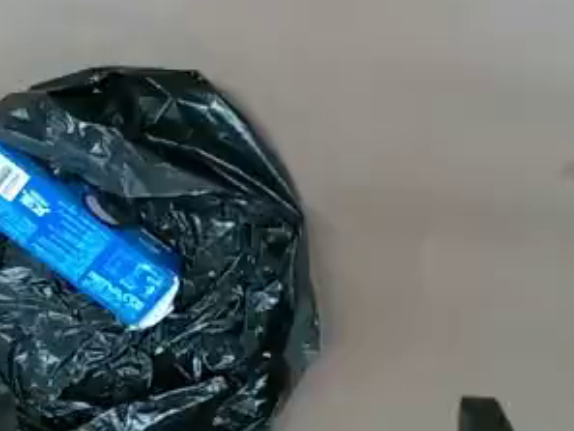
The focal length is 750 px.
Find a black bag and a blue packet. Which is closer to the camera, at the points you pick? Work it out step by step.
Black bag: pixel (147, 420), depth ≈ 63.5 cm
Blue packet: pixel (126, 269), depth ≈ 57.5 cm
Compare the depths: 57.5 < 63.5
Answer: blue packet
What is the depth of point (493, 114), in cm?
61.0
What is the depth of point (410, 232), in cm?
63.3
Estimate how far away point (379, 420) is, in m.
0.68
